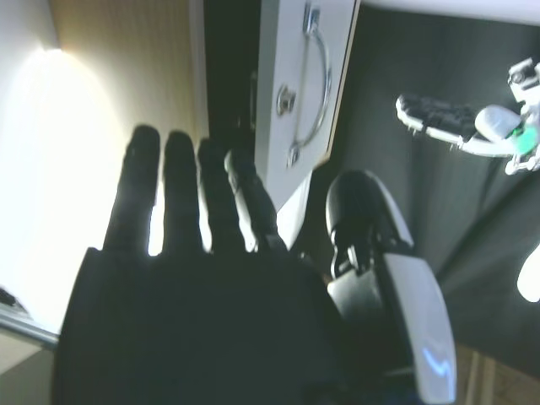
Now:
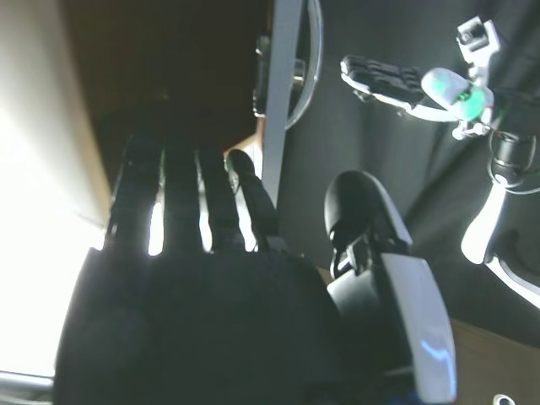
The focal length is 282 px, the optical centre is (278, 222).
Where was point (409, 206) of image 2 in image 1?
[458, 240]
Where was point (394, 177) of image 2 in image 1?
[444, 210]
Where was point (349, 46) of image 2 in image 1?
[402, 86]
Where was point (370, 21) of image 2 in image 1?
[423, 64]
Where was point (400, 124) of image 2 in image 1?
[451, 158]
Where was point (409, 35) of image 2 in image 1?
[461, 76]
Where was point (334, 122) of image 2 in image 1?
[384, 155]
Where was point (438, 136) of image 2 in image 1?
[490, 171]
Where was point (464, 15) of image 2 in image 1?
[520, 57]
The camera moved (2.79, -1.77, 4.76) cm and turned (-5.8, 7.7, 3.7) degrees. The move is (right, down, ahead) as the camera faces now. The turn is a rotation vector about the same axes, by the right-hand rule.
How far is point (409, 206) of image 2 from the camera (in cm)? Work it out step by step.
In image 1: (458, 240)
Lens distortion: small
With the camera's turn undone = (458, 240) rotated by (5.8, -7.7, -3.7) degrees = (409, 201)
Disparity in y = 201 - 206 = -5 px, too small to triangulate
Estimated depth ~ 90.3 cm
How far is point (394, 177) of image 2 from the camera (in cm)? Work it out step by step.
In image 1: (444, 210)
Lens distortion: small
With the camera's turn undone = (444, 210) rotated by (5.8, -7.7, -3.7) degrees = (396, 174)
Disparity in y = 174 - 177 = -3 px, too small to triangulate
Estimated depth ~ 87.7 cm
